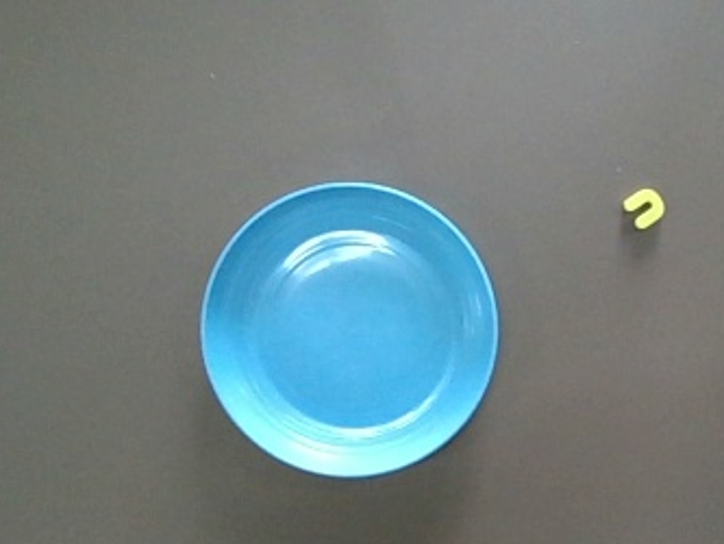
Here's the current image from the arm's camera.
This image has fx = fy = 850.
Do you know how wide the blue plate is? Something like 19.7 centimetres.
Estimate the distance from the camera to the blue plate. Roughly 58.0 centimetres from the viewpoint.
